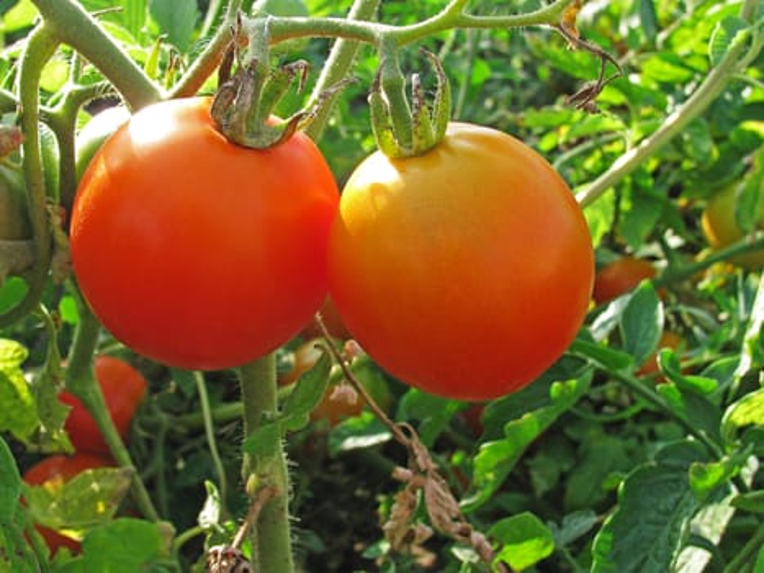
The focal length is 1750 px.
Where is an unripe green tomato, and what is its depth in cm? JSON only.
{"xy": [97, 135], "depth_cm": 48.8}
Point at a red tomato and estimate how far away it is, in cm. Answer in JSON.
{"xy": [460, 264], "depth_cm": 41.0}
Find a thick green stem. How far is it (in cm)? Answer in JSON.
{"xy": [98, 403], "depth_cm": 58.0}
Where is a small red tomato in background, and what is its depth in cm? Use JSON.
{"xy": [62, 475], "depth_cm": 61.4}
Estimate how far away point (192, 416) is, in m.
0.685
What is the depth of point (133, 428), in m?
0.672
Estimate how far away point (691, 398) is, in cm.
54.6
